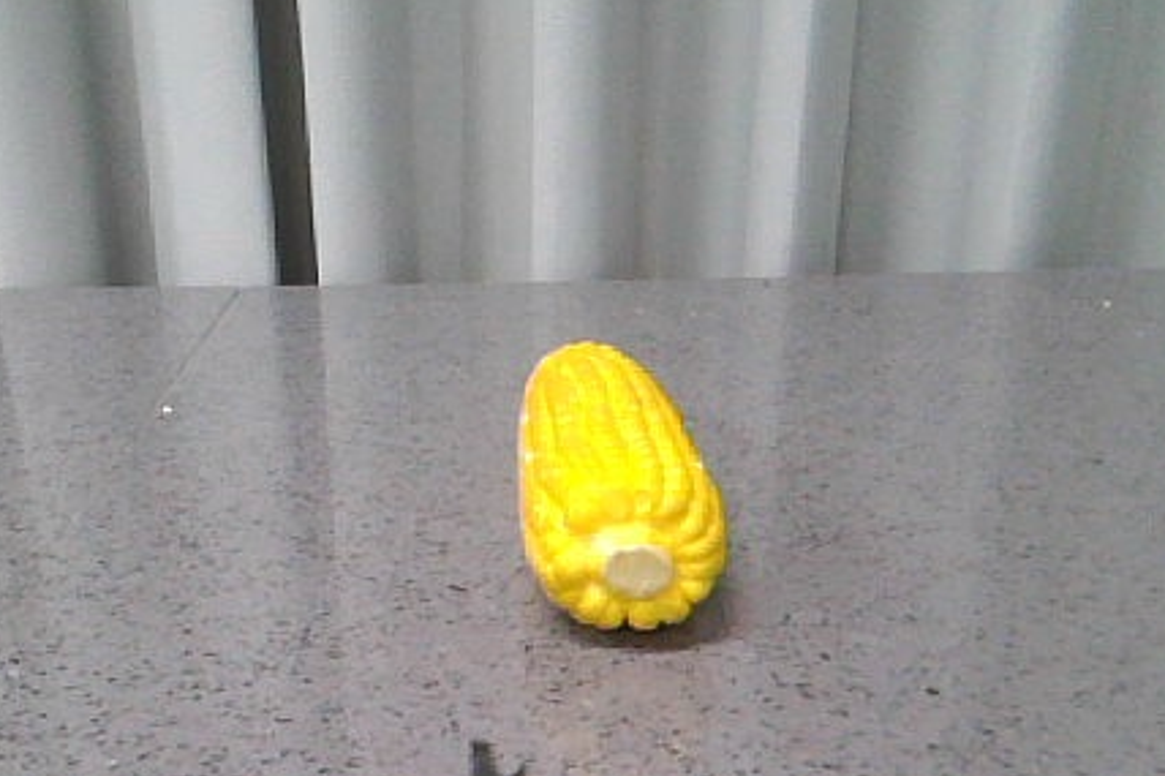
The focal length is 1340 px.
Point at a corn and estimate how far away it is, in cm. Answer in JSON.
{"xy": [619, 483], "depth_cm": 32.9}
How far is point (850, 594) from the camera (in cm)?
36.5
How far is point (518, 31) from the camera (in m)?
0.647
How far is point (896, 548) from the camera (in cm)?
39.2
